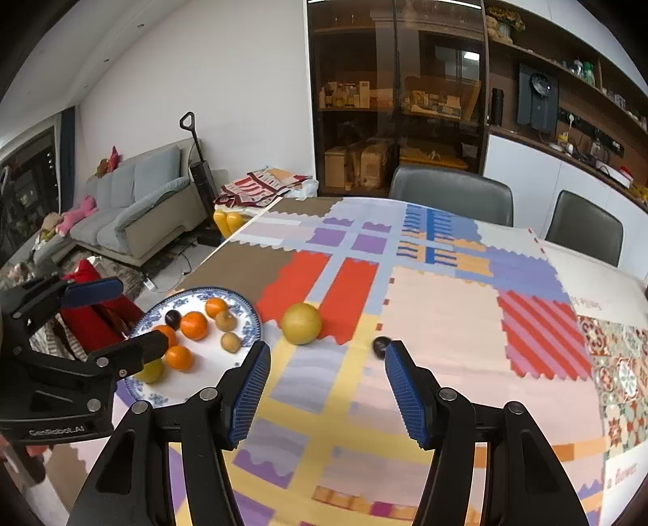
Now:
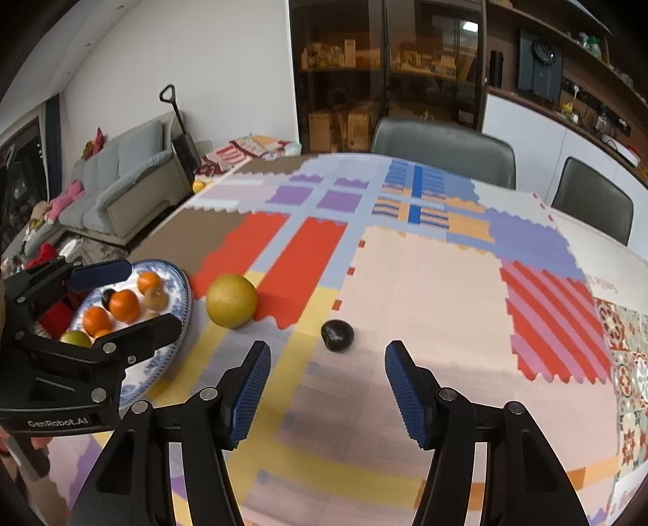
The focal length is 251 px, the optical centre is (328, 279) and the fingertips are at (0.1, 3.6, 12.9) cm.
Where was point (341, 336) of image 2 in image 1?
[388, 347]
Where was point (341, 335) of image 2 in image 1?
[386, 347]
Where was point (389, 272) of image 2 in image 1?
[414, 302]
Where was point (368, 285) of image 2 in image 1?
[401, 312]
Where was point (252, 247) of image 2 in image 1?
[304, 281]
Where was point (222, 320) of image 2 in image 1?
[297, 338]
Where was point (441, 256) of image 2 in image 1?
[452, 289]
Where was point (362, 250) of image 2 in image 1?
[392, 285]
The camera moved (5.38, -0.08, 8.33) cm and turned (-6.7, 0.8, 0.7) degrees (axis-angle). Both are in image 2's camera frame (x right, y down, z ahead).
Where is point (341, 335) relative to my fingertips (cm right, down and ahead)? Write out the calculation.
In image 1: (386, 347)
Lens distortion: too large to triangulate
Depth by eye ~ 19.4 cm
Right of the camera = (x - centre x) * depth / focal length = (341 - 328) * 19.4 / 251 = 1.0 cm
Down from the camera = (y - centre y) * depth / focal length = (335 - 279) * 19.4 / 251 = 4.3 cm
Offset = (right, down, depth) - fingertips = (1.0, 4.3, 19.4) - (0.1, 3.6, 12.9) = (0.9, 0.7, 6.5) cm
If I closed now, would that point be between the fingertips? no
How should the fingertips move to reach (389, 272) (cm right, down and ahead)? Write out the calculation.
In image 1: (414, 302)
Lens distortion: too large to triangulate
Depth by eye ~ 26.8 cm
Right of the camera ~ 6.7 cm
Down from the camera ~ -0.7 cm
Offset = (right, down, depth) - fingertips = (6.7, -0.7, 26.8) - (0.1, 3.6, 12.9) = (6.6, -4.3, 13.9) cm
If I closed now, would that point be between the fingertips? no
